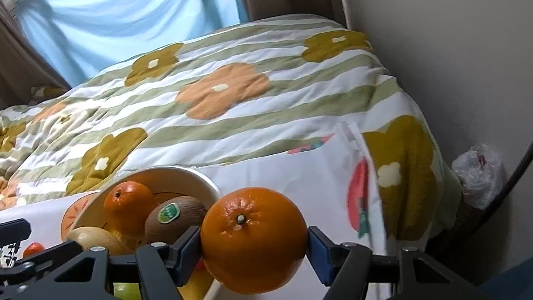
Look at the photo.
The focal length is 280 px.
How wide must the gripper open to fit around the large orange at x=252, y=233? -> To fit around the large orange at x=252, y=233, the fingers should spread 4.9 cm.
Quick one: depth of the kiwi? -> Looking through the camera, the kiwi is about 23.2 cm away.
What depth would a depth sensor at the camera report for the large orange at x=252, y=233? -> The large orange at x=252, y=233 appears at a camera distance of 11.6 cm.
